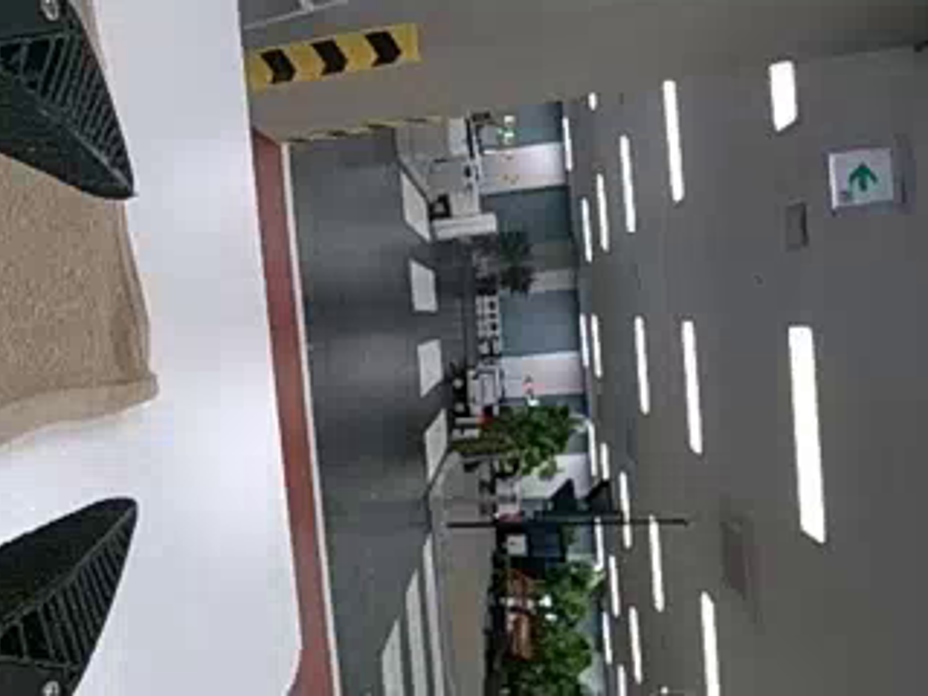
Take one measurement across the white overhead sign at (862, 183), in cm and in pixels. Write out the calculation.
Physical span: about 21.9 cm
Edges: (860, 153), (865, 205)
Apparent span = sqrt((865 - 860)^2 + (205 - 153)^2) = 52 px
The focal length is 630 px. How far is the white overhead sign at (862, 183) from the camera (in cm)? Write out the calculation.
Depth = focal length * physical span / apparent span = 630 * 21.9 / 52 = 265.3 cm
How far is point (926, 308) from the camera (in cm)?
255.2
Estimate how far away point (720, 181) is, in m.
4.914
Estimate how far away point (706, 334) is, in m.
5.572
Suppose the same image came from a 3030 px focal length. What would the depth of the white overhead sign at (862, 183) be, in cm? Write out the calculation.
Depth = focal length * physical span / apparent span = 3030 * 21.9 / 52 = 1276.1 cm
